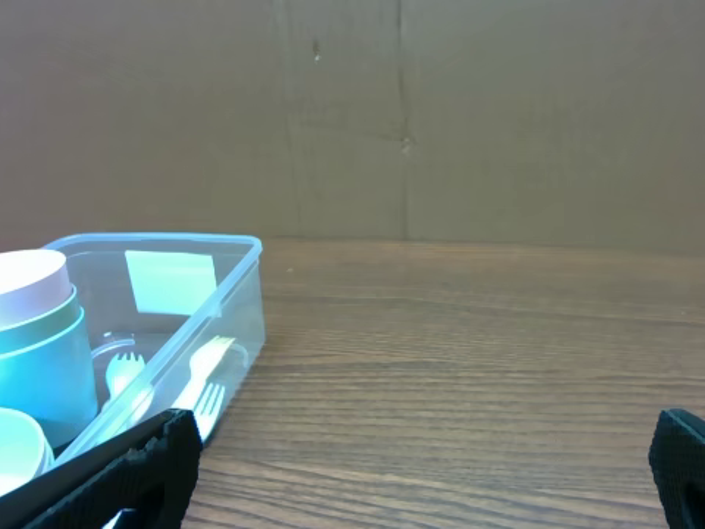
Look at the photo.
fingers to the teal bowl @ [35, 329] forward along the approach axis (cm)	17
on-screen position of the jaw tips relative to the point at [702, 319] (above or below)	below
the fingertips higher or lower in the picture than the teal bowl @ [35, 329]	lower
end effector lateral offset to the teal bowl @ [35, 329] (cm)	23 to the left
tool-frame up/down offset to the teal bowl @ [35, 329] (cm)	8 down
